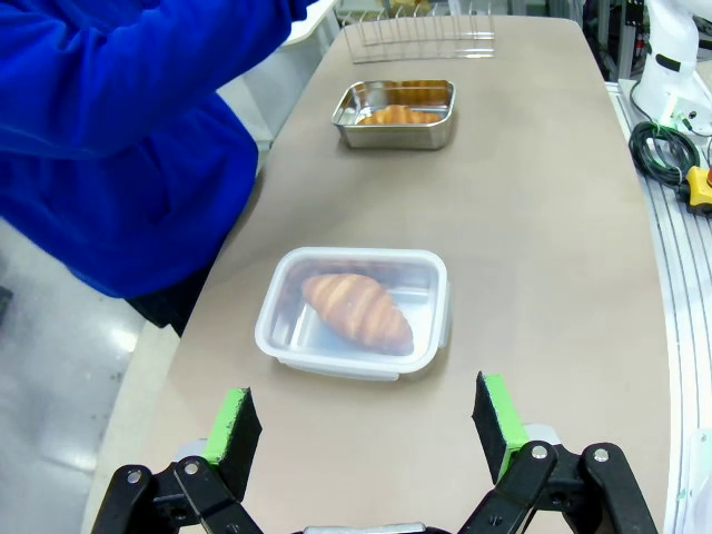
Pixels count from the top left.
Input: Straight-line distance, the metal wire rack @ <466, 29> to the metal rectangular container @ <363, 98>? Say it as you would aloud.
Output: fourteen inches
